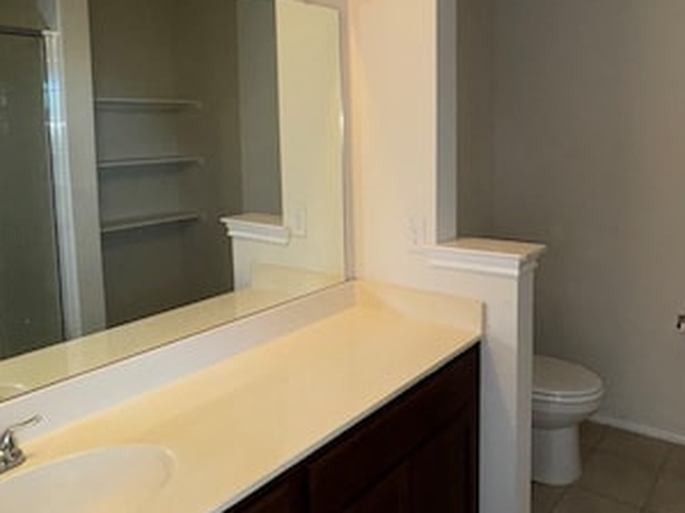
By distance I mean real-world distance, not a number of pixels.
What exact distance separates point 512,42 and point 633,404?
1.85 m

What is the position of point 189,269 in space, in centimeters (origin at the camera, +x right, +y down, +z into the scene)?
(-40, 2, 184)

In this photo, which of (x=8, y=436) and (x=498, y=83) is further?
(x=498, y=83)

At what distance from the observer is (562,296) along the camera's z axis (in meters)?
2.78

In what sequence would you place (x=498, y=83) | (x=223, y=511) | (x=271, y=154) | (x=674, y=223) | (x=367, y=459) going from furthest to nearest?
(x=498, y=83) > (x=674, y=223) > (x=271, y=154) > (x=367, y=459) > (x=223, y=511)

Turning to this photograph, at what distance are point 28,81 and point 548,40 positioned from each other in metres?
2.06

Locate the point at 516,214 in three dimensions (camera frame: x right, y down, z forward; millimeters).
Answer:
(904, -217, 2886)

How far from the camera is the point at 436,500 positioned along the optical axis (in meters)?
1.81

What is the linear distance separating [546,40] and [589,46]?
227 mm

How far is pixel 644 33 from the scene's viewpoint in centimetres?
223

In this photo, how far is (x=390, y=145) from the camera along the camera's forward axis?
1990mm

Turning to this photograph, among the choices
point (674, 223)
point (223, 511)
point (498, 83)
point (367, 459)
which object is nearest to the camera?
point (223, 511)

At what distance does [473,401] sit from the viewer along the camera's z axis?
6.27ft

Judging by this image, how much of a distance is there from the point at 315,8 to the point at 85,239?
0.97m

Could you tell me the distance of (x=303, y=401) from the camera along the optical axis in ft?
5.13

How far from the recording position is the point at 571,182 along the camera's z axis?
2621 millimetres

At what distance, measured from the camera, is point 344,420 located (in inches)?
57.0

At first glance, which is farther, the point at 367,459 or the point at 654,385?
the point at 654,385

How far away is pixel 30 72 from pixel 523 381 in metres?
1.58

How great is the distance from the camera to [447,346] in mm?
1800

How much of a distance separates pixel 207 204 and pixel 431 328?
79 cm

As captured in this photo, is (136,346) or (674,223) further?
(674,223)

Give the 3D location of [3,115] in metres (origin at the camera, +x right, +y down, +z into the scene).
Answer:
(-0.72, -0.33, 1.50)
